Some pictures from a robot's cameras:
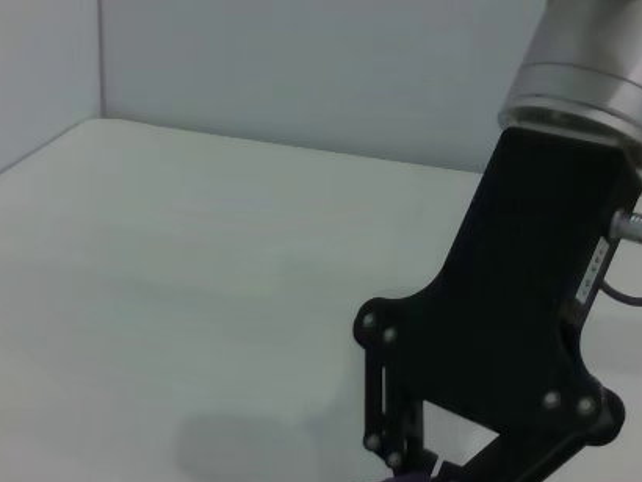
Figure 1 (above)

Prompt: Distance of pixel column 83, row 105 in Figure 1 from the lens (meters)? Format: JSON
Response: {"answer_m": 0.785}

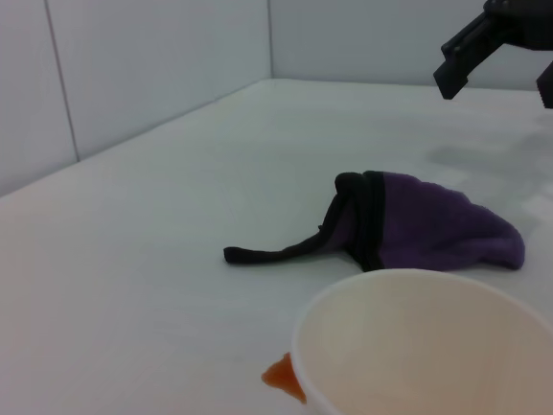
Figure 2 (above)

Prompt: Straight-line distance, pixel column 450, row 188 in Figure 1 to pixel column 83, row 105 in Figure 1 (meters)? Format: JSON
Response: {"answer_m": 0.307}

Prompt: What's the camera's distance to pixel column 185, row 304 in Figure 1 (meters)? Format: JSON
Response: {"answer_m": 0.530}

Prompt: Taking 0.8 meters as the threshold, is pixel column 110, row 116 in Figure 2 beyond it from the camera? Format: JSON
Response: {"answer": false}

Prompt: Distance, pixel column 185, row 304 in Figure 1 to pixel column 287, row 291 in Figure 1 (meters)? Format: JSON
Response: {"answer_m": 0.063}

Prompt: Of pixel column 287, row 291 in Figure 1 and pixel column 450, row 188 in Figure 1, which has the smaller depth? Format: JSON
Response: {"answer": "pixel column 287, row 291 in Figure 1"}

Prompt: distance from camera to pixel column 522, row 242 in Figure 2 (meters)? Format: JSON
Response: {"answer_m": 0.353}

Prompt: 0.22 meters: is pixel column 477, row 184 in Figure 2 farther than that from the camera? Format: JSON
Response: {"answer": true}

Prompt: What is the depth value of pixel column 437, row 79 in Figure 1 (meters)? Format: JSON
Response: {"answer_m": 0.757}

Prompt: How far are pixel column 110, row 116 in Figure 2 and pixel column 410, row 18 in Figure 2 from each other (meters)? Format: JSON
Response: {"answer_m": 0.406}

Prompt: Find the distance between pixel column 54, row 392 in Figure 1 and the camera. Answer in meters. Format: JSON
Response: {"answer_m": 0.439}

